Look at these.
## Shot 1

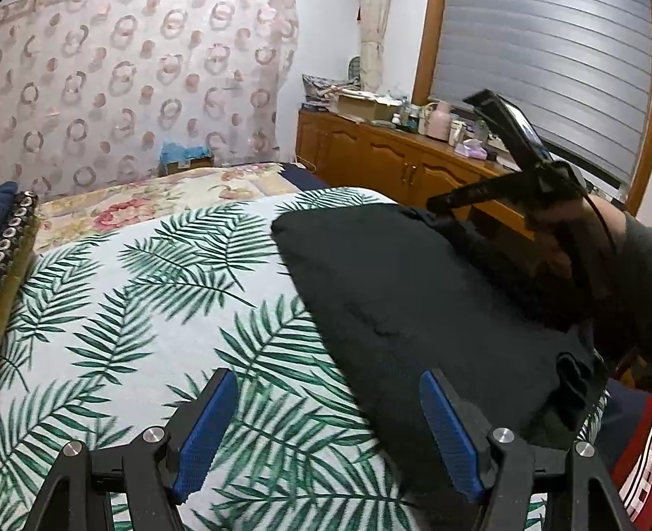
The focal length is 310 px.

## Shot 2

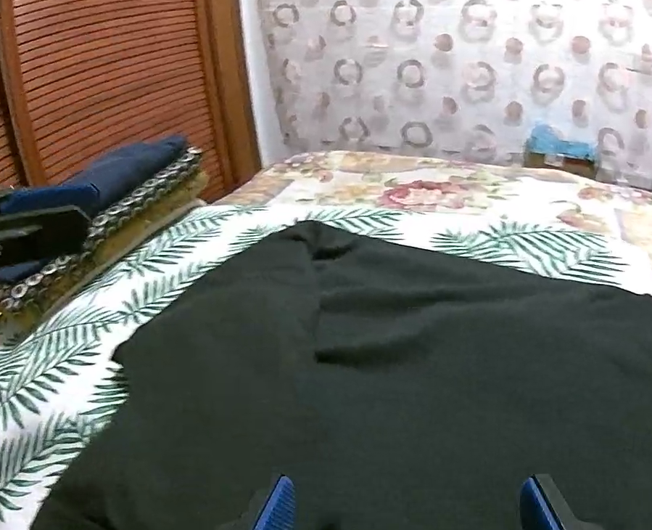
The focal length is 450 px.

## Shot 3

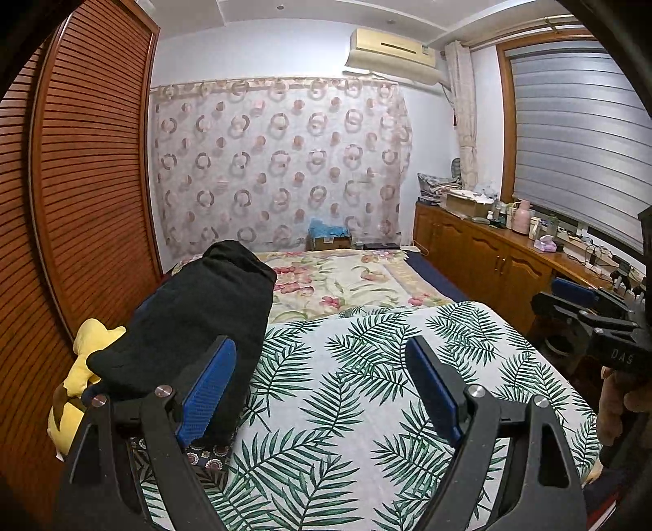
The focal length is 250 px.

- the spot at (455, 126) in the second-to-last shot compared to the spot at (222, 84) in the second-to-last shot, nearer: The spot at (222, 84) in the second-to-last shot
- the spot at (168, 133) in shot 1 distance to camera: 1.598 meters
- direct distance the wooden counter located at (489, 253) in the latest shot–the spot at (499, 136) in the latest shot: 1.020 meters
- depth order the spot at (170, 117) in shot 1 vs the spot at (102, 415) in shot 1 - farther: The spot at (170, 117) in shot 1
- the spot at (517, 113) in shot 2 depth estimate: 1.830 meters
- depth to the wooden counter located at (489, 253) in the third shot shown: 1.322 meters
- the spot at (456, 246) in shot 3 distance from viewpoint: 1.635 meters
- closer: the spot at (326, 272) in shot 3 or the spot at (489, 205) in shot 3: The spot at (326, 272) in shot 3
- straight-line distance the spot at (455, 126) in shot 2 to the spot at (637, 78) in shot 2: 0.841 meters
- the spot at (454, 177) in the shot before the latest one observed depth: 1.345 meters
